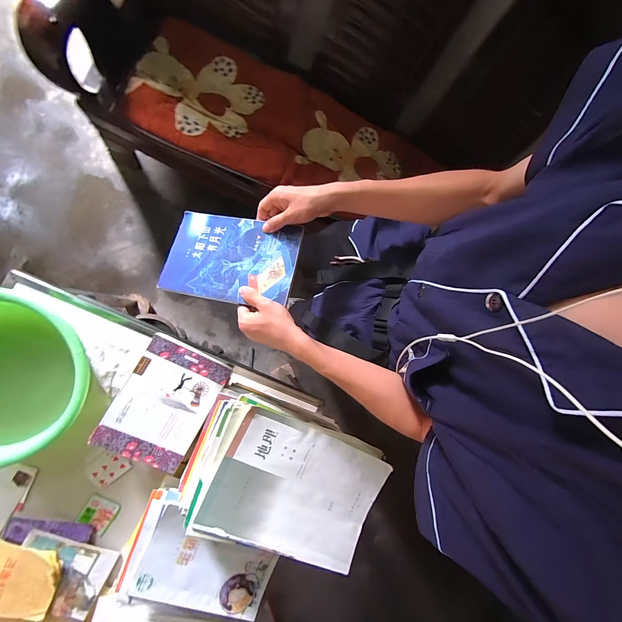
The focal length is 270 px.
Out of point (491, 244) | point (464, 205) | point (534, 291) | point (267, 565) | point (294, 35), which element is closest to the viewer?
point (534, 291)

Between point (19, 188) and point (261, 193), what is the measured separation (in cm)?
95.7

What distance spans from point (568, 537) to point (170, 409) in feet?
1.900

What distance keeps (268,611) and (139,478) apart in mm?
1116

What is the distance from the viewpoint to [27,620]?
1.868ft

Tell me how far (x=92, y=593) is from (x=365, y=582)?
1661 mm

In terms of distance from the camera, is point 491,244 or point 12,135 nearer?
point 491,244

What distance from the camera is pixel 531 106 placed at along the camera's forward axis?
0.918 metres

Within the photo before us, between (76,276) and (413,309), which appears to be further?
(76,276)

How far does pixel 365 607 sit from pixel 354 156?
2290mm

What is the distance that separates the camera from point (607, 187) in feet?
0.617

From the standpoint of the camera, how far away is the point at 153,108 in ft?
2.845

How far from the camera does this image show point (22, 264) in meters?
1.063

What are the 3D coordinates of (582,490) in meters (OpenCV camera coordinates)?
(0.167, 0.110, 0.167)

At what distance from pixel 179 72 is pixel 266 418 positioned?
1132mm

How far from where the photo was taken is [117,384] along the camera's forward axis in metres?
0.636

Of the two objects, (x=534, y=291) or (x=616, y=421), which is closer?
(x=616, y=421)

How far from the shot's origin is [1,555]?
561mm

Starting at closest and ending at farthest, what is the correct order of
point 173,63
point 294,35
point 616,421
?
point 616,421
point 173,63
point 294,35

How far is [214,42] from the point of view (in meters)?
0.932

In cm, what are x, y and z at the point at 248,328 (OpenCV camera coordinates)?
(-9.6, 2.6, 41.4)

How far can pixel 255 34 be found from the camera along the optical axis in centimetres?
99.4

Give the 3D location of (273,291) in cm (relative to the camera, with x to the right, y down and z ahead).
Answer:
(-6.1, -3.1, 43.8)
